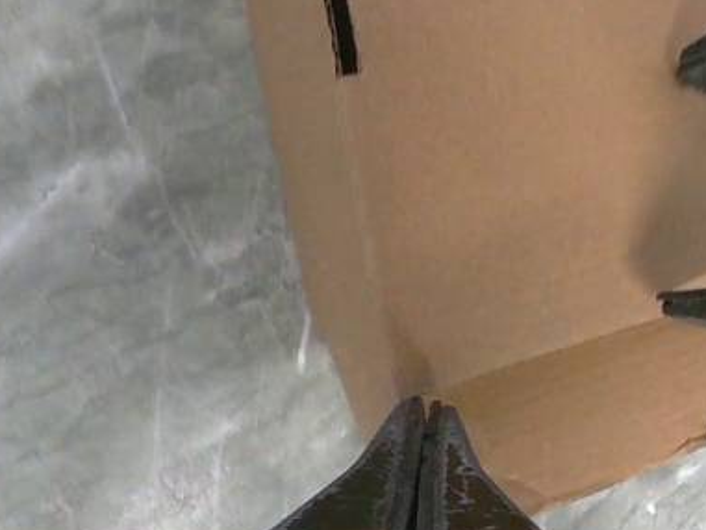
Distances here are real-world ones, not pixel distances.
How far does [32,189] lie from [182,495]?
0.265 feet

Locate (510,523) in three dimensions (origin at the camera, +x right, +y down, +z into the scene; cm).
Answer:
(1.7, 2.8, 8.5)

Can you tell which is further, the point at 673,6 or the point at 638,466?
the point at 638,466

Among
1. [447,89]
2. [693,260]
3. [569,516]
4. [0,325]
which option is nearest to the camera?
[447,89]

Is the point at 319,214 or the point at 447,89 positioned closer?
the point at 447,89

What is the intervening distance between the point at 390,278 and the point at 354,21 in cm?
4.5

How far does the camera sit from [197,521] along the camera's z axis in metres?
0.207

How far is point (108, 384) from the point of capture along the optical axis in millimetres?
197

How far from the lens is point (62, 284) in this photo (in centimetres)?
19.2

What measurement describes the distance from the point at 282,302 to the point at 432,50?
0.085m

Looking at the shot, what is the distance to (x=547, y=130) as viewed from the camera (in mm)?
153

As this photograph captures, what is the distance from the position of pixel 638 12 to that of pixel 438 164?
0.052 meters

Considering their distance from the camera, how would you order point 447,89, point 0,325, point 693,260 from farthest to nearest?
point 0,325 > point 693,260 > point 447,89

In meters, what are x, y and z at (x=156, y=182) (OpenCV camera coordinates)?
(-0.045, -0.019, 0.195)

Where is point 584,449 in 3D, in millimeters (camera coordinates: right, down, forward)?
(62, 50, 207)

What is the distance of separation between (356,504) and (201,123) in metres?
0.125

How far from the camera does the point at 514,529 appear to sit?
3.27 inches

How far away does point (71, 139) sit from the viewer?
0.620 feet

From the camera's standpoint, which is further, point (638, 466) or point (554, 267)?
point (638, 466)

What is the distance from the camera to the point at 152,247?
197mm

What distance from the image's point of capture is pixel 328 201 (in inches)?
6.46

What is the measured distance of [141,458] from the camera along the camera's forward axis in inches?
7.91

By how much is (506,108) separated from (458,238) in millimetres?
26
